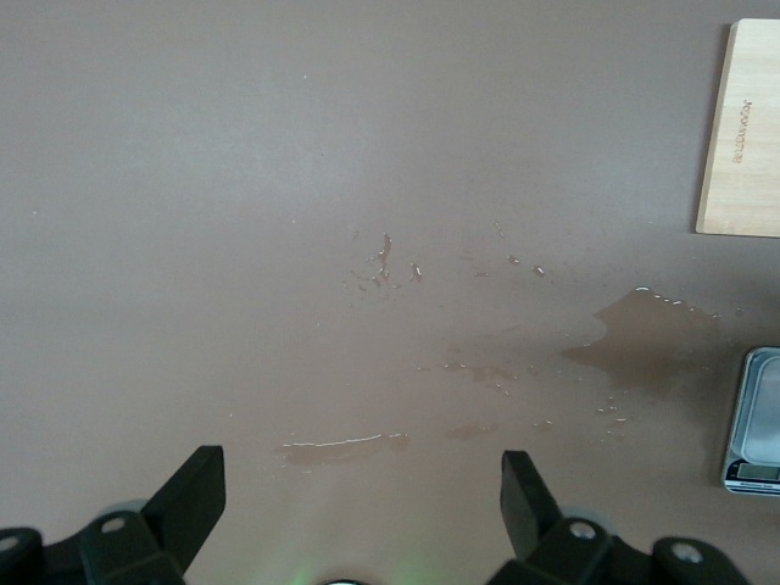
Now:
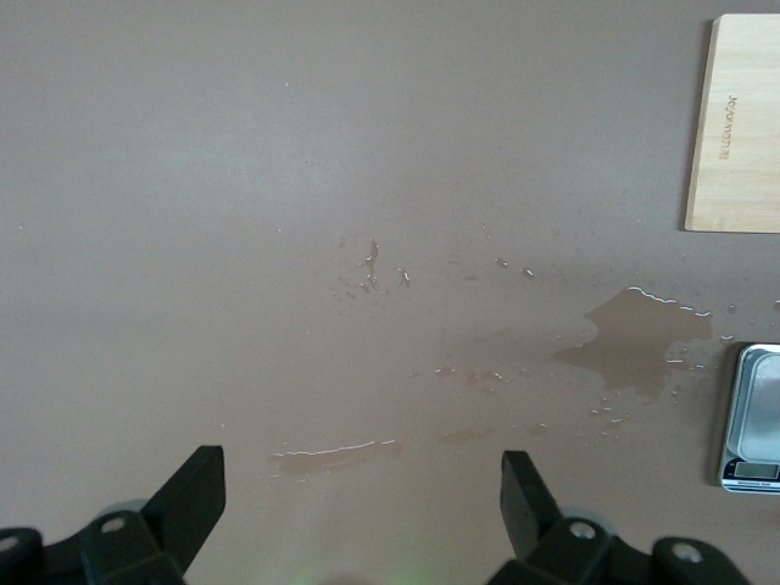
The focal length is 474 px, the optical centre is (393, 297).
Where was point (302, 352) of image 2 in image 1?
[312, 344]
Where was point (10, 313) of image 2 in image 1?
[21, 298]
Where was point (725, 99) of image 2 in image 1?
[740, 103]
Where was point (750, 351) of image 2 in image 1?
[756, 354]
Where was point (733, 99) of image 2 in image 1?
[748, 103]
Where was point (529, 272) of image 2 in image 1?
[540, 270]
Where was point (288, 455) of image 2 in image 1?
[295, 446]
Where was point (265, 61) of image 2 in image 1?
[284, 53]
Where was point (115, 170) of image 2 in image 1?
[130, 157]
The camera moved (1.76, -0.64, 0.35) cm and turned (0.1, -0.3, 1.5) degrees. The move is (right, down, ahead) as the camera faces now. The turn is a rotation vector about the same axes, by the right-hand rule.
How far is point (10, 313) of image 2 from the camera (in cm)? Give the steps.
In image 1: (21, 298)
Lens distortion: small
With the camera's turn undone = (21, 298) rotated by (-0.1, 0.3, -1.5) degrees = (25, 308)
Parallax in x = 25 - 10 = 15 px
Pixels from centre = 25 - 393 = -368 px
Depth = (focal length * move right - pixels from centre * move ahead) / parallax = (474 * 1.76 - (-368) * 0.35) / 15 = (834.24 - (-128.8)) / 15 = 963.04 / 15 = 64.2 cm
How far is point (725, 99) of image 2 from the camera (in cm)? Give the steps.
In image 1: (740, 103)
Lens distortion: small
With the camera's turn undone = (740, 103) rotated by (-0.1, 0.3, -1.5) degrees = (738, 94)
Parallax in x = 738 - 725 = 13 px
Pixels from centre = 738 - 393 = 345 px
Depth = (focal length * move right - pixels from centre * move ahead) / parallax = (474 * 1.76 - 345 * 0.35) / 13 = (834.24 - 120.75) / 13 = 713.49 / 13 = 54.9 cm
